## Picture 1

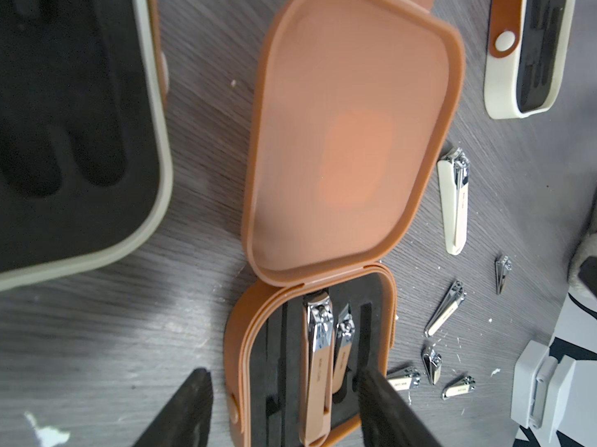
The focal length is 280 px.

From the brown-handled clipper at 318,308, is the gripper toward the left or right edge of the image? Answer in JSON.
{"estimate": "left"}
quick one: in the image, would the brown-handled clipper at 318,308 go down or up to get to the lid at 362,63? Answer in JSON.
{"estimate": "up"}
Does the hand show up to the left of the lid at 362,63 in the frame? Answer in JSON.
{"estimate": true}
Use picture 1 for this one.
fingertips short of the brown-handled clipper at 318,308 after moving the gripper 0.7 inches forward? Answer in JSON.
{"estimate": true}
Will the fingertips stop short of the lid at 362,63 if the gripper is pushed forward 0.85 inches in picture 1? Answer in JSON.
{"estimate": true}
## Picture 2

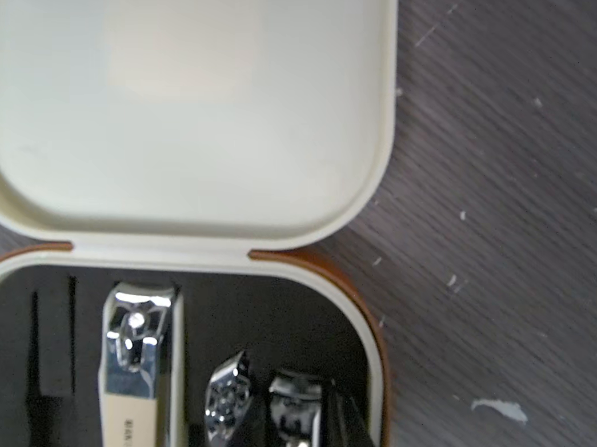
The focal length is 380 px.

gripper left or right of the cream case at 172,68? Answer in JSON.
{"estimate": "right"}
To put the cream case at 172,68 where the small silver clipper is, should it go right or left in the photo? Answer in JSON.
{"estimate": "right"}
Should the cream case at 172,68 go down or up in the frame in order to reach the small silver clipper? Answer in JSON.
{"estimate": "down"}
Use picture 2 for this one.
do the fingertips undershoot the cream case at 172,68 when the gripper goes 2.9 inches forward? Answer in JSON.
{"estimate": false}
